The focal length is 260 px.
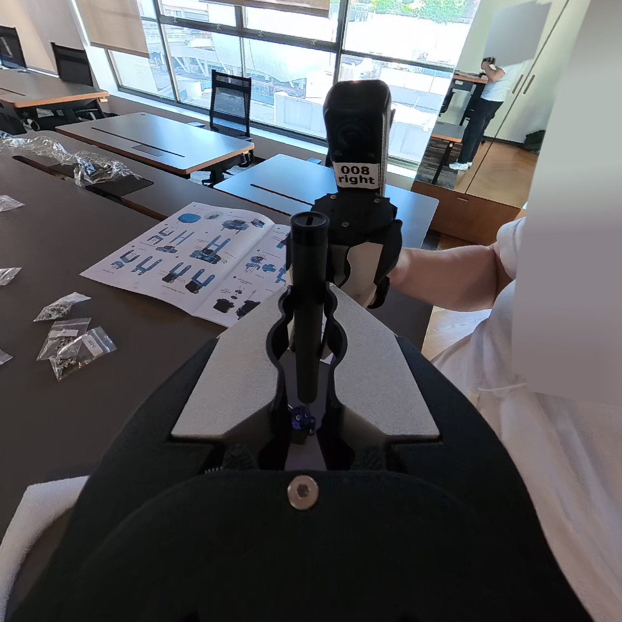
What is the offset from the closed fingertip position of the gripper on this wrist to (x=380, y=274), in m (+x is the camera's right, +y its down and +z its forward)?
(0.051, -0.012, 0.036)

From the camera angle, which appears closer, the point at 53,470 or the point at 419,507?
the point at 419,507

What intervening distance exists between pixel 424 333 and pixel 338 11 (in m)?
3.556

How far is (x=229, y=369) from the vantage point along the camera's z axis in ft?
0.271

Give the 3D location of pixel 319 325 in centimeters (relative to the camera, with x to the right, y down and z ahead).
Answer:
(0.5, 0.8, 14.6)

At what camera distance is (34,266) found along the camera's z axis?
0.414 meters

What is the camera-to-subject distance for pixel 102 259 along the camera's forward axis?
0.439 m

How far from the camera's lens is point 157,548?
4.3 cm

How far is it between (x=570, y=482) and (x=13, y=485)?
44.9 cm

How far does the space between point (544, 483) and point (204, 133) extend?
268.8 cm

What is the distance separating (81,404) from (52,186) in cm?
58.5

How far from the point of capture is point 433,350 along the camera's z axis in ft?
5.545

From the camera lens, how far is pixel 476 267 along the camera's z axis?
36.1cm

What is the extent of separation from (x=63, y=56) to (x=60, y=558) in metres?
4.110

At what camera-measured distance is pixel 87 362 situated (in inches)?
12.31

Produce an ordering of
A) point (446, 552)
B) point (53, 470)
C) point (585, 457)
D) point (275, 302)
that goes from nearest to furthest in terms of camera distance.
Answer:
point (446, 552)
point (275, 302)
point (585, 457)
point (53, 470)

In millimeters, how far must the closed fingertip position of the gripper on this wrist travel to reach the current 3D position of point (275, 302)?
40

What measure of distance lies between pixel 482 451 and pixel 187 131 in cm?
273.8

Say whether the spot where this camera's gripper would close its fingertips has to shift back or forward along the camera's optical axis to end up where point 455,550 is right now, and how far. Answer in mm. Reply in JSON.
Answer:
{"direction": "back", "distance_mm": 110}

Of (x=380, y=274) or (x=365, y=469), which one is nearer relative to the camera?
(x=365, y=469)

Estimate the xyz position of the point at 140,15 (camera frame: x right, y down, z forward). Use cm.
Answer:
(-209.5, -363.1, 320.5)

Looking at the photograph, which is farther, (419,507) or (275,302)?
(275,302)

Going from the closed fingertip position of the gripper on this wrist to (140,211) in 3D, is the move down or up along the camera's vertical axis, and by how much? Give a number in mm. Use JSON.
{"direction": "up", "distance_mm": 206}

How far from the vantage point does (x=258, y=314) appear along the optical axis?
10.9 centimetres

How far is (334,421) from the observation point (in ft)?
0.251

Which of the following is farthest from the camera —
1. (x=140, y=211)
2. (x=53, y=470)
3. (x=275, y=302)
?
(x=140, y=211)

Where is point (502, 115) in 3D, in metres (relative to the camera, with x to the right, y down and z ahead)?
(1.448, -1.480, 1.972)
